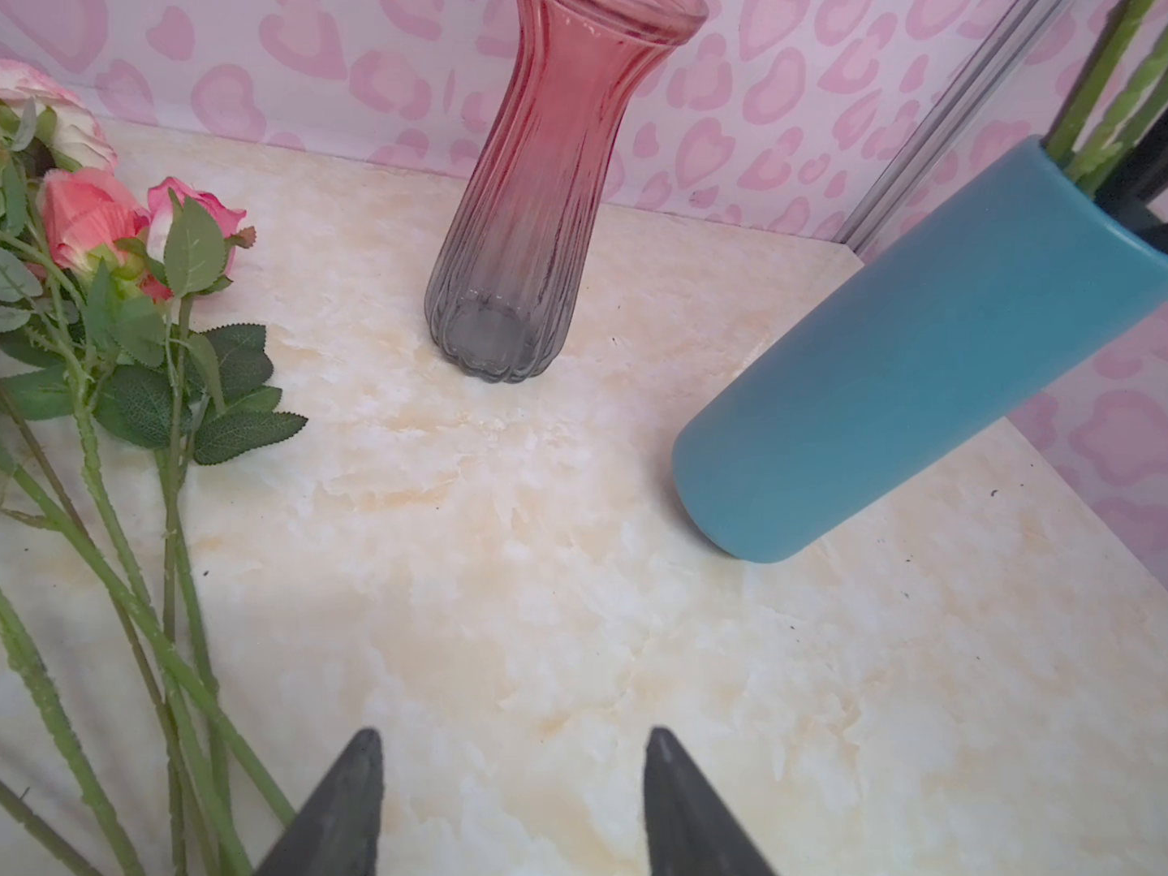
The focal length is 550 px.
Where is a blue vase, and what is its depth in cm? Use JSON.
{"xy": [1019, 277], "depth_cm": 19.9}
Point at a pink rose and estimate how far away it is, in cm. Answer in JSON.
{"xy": [7, 80], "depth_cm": 30.5}
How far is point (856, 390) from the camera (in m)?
0.246
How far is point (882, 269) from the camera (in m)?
0.238
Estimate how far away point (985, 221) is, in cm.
20.4
